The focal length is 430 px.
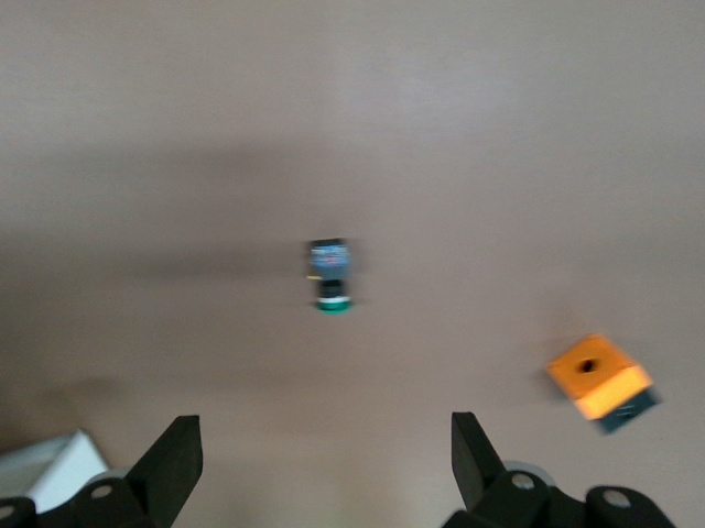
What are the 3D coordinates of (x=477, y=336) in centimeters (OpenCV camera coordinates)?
(15.0, 8.6, 52.0)

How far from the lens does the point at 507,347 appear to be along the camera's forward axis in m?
0.53

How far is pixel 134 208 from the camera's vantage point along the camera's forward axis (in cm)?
45.0

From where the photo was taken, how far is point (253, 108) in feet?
1.39

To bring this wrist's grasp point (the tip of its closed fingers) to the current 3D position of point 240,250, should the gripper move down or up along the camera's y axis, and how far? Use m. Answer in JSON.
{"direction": "up", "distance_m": 0.077}

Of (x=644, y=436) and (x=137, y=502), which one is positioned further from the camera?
(x=644, y=436)

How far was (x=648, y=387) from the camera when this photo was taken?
46.4 cm

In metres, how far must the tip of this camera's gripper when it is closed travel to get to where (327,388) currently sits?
0.38

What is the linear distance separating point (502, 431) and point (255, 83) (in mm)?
525

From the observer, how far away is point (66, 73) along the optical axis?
404mm

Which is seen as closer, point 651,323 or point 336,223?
point 336,223

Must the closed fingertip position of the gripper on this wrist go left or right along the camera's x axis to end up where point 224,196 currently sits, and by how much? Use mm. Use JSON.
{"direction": "left", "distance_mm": 128}

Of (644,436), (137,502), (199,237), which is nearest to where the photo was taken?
(137,502)

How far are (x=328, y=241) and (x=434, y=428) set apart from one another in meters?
0.30

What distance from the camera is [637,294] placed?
511mm

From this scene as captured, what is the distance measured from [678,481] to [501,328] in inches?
15.42

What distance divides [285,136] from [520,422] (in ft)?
1.54

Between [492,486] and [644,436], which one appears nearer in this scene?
[492,486]

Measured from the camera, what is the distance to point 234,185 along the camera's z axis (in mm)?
447

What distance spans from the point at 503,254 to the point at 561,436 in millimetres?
286

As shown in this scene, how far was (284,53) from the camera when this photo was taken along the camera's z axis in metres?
0.41

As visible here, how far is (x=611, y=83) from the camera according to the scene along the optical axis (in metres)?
0.43

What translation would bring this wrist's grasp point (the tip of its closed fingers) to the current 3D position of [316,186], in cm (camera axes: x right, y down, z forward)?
(-3.0, -14.4, 28.8)

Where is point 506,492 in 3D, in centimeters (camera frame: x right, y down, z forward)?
(3.6, 5.4, 10.1)

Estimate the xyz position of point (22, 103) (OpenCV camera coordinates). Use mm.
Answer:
(-324, -158, 411)

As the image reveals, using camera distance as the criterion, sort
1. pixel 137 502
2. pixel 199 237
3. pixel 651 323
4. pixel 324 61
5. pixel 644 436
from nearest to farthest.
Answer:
pixel 137 502 < pixel 324 61 < pixel 199 237 < pixel 651 323 < pixel 644 436

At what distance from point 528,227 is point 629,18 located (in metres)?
0.22
